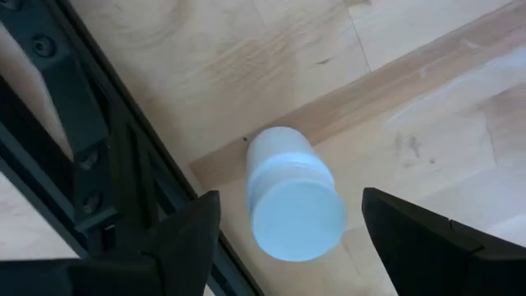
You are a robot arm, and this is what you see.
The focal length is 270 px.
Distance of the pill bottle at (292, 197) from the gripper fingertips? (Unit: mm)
The pill bottle at (292, 197) is 8 millimeters away.
